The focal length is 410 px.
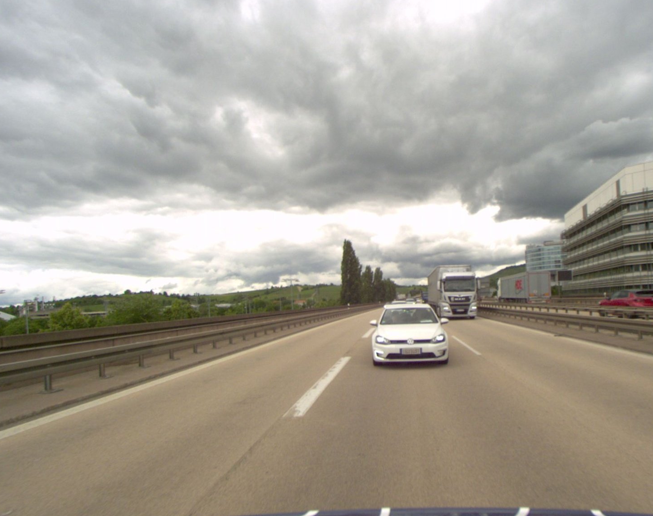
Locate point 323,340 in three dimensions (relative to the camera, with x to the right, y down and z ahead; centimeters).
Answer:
(2, 355, 1738)

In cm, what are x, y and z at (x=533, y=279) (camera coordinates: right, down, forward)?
(2228, 221, 4095)

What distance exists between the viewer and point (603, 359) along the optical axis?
903 centimetres

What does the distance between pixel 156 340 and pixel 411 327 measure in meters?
7.57

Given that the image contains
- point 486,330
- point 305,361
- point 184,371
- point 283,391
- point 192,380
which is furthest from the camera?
point 486,330

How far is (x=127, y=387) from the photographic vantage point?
8.73 metres

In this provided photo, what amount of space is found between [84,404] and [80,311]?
2777 inches

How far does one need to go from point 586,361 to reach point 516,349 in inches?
115

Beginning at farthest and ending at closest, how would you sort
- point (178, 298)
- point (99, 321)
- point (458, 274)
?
point (178, 298) > point (99, 321) > point (458, 274)

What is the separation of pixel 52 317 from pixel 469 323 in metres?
66.1

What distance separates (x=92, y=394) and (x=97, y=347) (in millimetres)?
2645

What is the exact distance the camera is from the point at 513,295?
49.1 meters

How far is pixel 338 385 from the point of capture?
26.2ft

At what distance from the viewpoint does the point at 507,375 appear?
803 cm

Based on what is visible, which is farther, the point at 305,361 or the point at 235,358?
the point at 235,358

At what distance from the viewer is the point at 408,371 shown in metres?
9.30

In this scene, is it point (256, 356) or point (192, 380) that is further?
point (256, 356)

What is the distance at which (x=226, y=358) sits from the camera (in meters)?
12.9

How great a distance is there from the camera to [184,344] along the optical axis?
1188 cm

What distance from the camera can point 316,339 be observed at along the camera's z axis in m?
18.1

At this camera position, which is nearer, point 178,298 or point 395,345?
point 395,345

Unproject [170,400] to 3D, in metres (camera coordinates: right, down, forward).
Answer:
(-2.72, 2.58, 7.62)

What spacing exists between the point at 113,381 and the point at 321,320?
78.0ft
